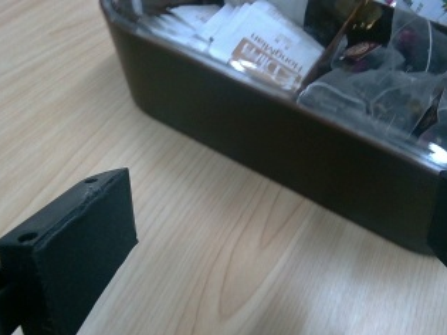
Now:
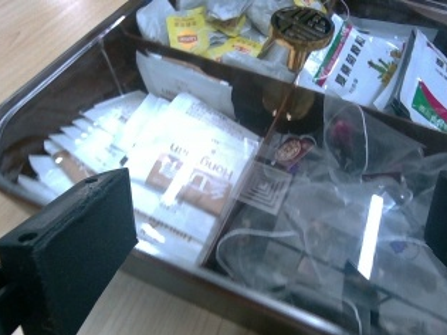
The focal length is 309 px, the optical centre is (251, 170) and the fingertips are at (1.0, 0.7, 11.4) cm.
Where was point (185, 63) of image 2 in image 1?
out of view
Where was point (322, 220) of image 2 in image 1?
[387, 96]
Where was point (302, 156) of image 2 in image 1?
[370, 52]
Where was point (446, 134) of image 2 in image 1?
out of view
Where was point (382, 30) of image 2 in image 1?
out of view
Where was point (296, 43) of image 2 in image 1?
out of view
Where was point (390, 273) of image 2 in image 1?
out of view
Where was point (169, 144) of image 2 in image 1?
[250, 33]
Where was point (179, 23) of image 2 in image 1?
out of view
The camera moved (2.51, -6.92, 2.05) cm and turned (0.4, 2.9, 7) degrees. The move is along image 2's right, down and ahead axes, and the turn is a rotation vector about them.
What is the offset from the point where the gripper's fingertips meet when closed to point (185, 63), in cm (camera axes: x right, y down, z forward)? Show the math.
In image 1: out of view, so can't triangulate
Estimated depth: about 19.5 cm
Right of the camera = (x - centre x) * depth / focal length = (185 - 251) * 19.5 / 309 = -4.2 cm
Down from the camera = (y - centre y) * depth / focal length = (63 - 170) * 19.5 / 309 = -6.8 cm
From the fingertips = (right, down, depth) - fingertips = (-4.2, -6.8, 19.5) - (1.0, 0.7, 11.4) = (-5.2, -7.5, 8.1) cm
Between the fingers? no
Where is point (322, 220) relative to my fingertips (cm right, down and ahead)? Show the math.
In image 1: (387, 96)
Lens distortion: small
Corrected for the turn = (387, 96) rotated by (-0.4, -2.9, -7) degrees = (359, 85)
Shift in y = 85 - 220 = -135 px
Pixels from centre = 85 - 170 = -85 px
Depth = (focal length * move down - pixels from centre * move ahead) / shift = (309 * (-6.92) - (-85) * 2.05) / (-135) = (-2138.28 - (-174.25)) / (-135) = -1964.03 / (-135) = 14.5 cm
Right of the camera = (x - centre x) * depth / focal length = (322 - 251) * 14.5 / 309 = 3.3 cm
Down from the camera = (y - centre y) * depth / focal length = (220 - 170) * 14.5 / 309 = 2.3 cm
From the fingertips = (right, down, depth) - fingertips = (3.3, 2.3, 14.5) - (1.0, 0.7, 11.4) = (2.3, 1.6, 3.1) cm
Between the fingers? no
